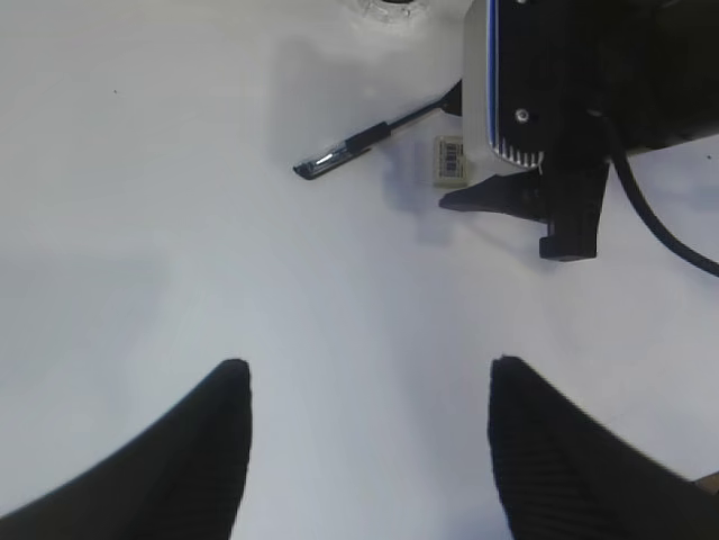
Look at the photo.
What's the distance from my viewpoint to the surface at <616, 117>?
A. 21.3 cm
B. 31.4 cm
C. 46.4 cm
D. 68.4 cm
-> A. 21.3 cm
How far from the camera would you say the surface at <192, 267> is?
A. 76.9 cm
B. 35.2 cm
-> B. 35.2 cm
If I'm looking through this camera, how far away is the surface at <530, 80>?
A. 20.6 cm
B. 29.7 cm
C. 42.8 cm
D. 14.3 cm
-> A. 20.6 cm
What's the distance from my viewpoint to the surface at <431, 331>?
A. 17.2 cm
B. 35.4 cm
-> B. 35.4 cm
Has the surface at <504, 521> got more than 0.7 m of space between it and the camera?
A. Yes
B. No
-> B. No
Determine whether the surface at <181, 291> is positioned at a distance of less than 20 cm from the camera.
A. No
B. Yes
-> A. No
